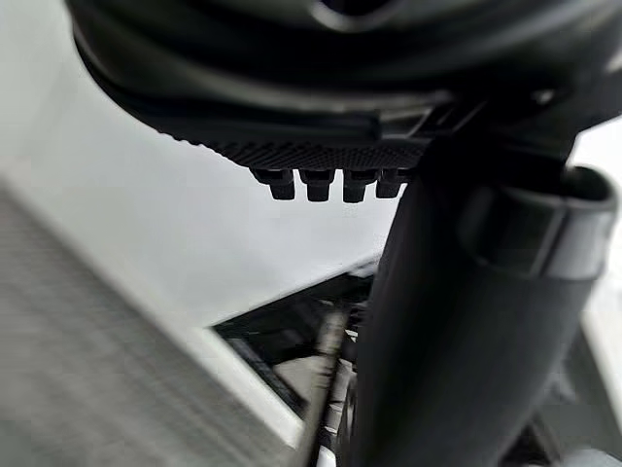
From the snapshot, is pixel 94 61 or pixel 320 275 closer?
pixel 94 61

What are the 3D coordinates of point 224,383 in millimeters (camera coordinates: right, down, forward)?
(-243, 329, 693)

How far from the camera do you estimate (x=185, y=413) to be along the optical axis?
0.629 metres

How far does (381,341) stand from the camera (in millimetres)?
66

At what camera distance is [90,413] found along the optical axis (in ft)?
1.652

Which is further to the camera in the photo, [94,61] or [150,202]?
[150,202]

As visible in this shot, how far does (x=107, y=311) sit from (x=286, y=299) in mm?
394

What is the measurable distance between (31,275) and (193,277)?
11.63 inches

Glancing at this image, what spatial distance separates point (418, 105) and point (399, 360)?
0.051 meters

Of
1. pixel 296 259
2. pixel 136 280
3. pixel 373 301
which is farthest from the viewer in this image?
pixel 136 280

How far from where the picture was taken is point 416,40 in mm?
42

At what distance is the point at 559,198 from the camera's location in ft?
0.143

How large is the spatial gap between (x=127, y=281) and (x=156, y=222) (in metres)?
0.187

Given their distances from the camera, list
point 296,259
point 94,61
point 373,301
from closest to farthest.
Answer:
point 94,61 < point 373,301 < point 296,259

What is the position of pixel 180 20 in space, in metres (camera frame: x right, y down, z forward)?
(-0.021, -0.033, 0.042)

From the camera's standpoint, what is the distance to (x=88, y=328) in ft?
1.811

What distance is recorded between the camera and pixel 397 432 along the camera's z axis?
0.066 m

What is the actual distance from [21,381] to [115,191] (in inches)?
13.52

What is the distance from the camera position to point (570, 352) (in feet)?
1.307

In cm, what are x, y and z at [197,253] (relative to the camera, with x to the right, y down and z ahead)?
(-21.1, 1.1, 47.8)

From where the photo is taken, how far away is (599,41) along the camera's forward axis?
0.130 ft

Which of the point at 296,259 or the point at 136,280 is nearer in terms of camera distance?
the point at 296,259

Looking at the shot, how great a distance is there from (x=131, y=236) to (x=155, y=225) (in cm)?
6.7
